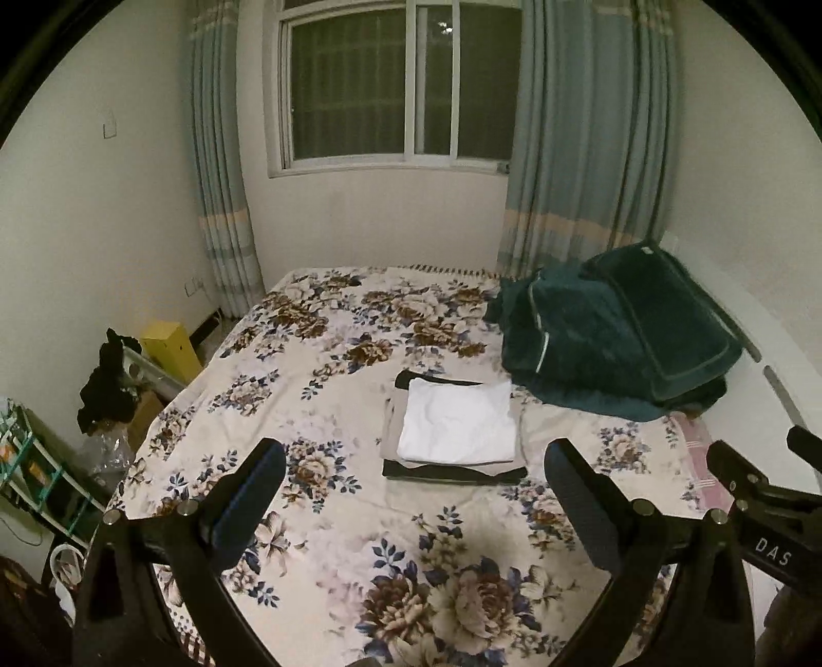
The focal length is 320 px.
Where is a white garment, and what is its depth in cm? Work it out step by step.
Pixel: (452, 425)
Endpoints: (403, 420), (515, 423)
Size in pixels = sqrt((515 - 403)^2 + (423 - 420)^2) = 112 px
Actual size ≈ 21.3 cm
Distance = focal length * actual size / size in pixels = 320 * 21.3 / 112 = 60.9 cm
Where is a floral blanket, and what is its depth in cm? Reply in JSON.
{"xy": [358, 564], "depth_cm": 49.0}
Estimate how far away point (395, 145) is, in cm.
138.0
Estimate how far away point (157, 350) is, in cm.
125.8
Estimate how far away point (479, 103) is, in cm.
116.8
